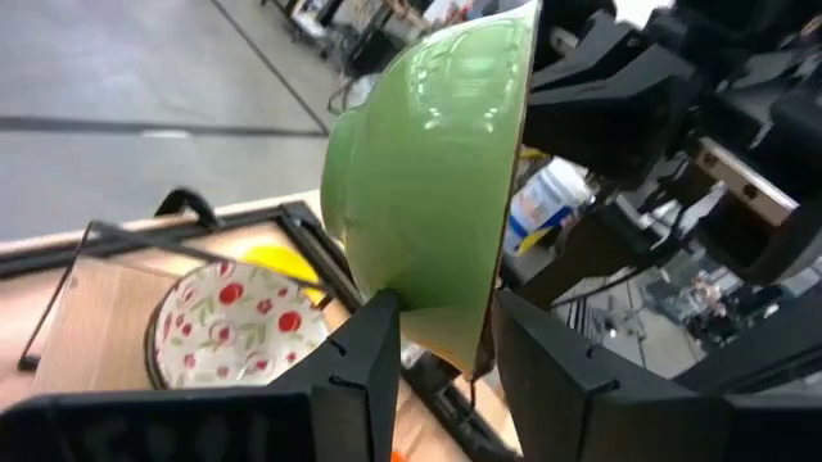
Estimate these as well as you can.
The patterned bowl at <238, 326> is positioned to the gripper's left.
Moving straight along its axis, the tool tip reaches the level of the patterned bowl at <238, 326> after 15.1 centimeters.
